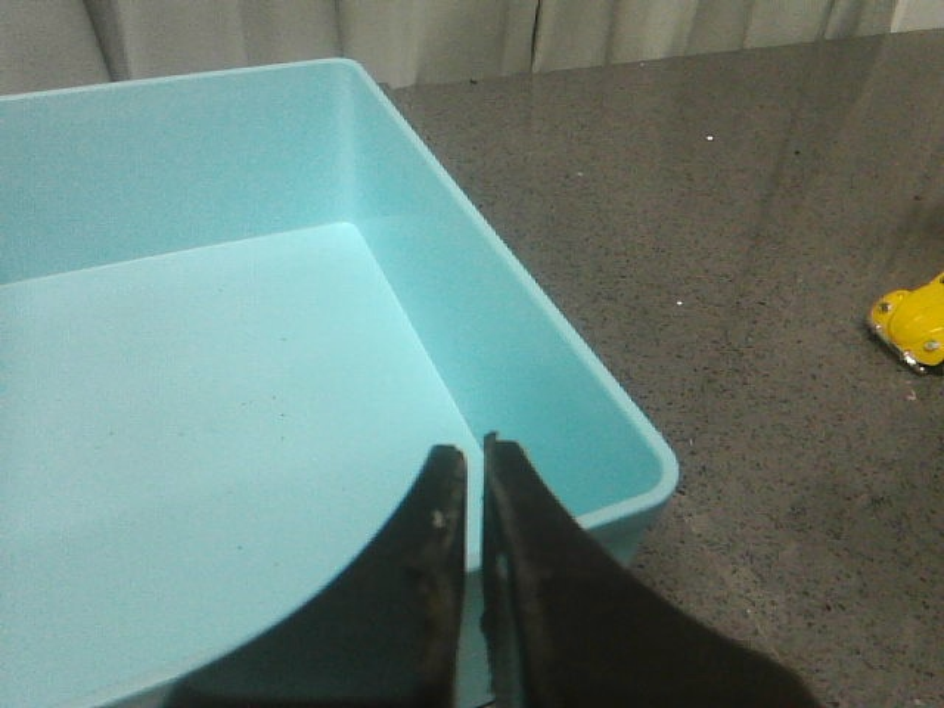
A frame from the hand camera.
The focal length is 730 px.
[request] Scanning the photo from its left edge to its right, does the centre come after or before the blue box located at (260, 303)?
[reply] After.
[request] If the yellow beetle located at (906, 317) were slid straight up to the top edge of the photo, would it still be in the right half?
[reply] Yes.
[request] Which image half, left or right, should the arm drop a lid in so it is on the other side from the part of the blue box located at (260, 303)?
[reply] Right.
